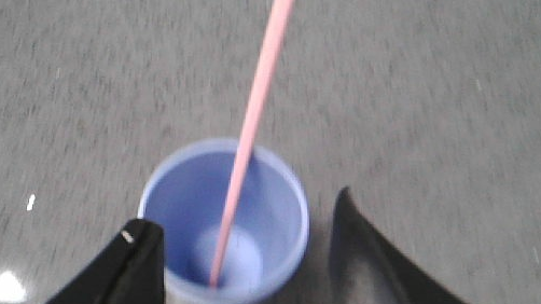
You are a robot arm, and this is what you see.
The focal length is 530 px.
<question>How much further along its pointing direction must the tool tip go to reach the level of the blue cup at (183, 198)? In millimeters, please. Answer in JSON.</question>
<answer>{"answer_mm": 151}</answer>
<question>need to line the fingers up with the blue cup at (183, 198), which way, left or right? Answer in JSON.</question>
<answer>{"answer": "left"}</answer>
